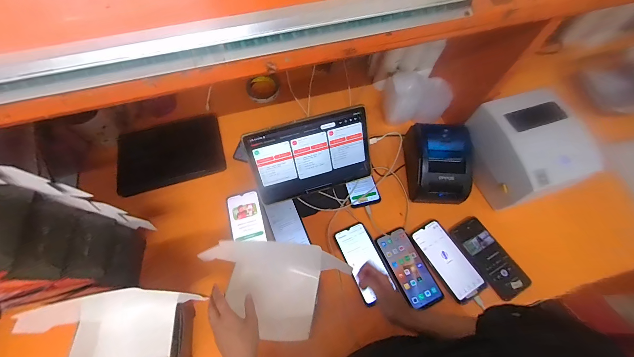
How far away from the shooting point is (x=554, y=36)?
936 mm

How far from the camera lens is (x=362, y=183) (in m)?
0.68

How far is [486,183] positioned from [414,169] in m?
0.17

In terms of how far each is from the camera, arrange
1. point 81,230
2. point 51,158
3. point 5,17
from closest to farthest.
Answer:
point 81,230 < point 5,17 < point 51,158

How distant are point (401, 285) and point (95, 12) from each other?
0.92 m

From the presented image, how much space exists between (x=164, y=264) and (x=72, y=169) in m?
0.35

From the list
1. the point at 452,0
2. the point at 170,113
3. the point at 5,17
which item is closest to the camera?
the point at 452,0

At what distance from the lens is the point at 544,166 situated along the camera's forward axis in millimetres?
772

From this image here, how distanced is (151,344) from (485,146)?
83.7cm

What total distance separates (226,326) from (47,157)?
1.910ft

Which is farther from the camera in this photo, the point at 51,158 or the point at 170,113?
the point at 170,113

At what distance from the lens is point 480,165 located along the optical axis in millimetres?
660

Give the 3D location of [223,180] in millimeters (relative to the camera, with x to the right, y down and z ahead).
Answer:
(-241, 5, 708)

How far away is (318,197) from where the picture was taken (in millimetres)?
664

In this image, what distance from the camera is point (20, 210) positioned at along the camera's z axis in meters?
0.38

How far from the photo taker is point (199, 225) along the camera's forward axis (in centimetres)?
67.3

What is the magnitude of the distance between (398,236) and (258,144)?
1.216 feet

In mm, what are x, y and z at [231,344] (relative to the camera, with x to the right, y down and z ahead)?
(-133, 260, 428)

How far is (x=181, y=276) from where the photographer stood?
2.039ft

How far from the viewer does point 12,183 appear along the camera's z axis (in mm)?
368

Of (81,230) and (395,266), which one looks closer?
(81,230)

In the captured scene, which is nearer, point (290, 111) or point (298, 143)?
point (298, 143)

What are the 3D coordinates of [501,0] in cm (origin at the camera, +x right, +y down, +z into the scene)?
(26.0, -25.1, 38.6)
